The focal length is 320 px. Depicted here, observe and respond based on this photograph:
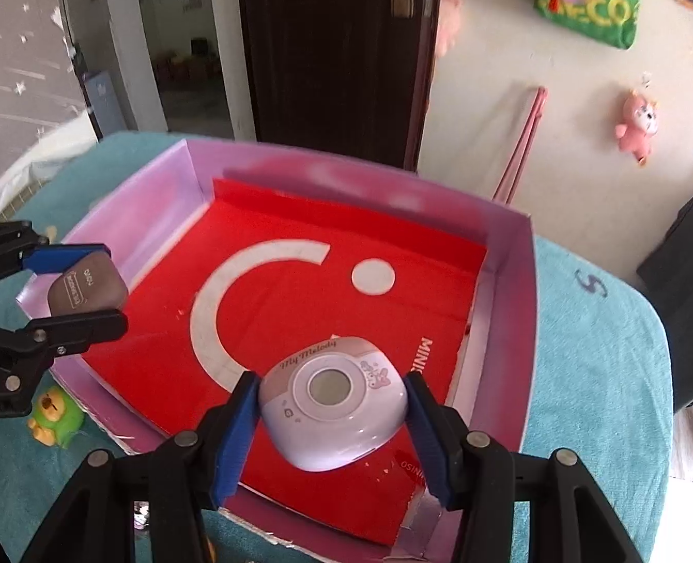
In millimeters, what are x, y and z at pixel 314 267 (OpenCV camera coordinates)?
(-24, -11, 240)

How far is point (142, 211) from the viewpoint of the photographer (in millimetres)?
239

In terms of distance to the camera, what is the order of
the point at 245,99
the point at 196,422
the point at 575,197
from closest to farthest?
1. the point at 196,422
2. the point at 575,197
3. the point at 245,99

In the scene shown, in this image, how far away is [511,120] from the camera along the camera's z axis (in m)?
0.877

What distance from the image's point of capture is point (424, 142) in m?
1.120

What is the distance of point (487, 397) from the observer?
0.157m

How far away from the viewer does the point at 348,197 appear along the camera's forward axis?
0.239m

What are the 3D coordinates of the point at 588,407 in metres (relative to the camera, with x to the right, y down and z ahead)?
(0.180, 0.088, 0.169)

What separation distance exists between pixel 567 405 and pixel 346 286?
7.33 inches

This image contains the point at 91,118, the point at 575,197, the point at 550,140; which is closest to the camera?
the point at 91,118

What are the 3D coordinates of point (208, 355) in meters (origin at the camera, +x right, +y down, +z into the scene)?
(-0.091, 0.048, 0.192)

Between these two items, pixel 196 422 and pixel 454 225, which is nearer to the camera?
pixel 196 422

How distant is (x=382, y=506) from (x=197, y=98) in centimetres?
376.0

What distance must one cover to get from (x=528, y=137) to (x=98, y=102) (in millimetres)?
2416

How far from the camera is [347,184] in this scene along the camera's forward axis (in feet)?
0.761

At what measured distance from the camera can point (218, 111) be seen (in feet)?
8.013

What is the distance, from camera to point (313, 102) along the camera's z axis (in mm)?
963

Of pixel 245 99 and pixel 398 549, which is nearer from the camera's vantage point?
pixel 398 549

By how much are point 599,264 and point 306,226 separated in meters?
1.380

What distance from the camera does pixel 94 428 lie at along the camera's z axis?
0.150 metres

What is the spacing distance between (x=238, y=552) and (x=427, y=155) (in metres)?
1.281

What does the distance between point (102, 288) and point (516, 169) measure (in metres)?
1.186

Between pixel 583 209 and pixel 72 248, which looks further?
pixel 583 209
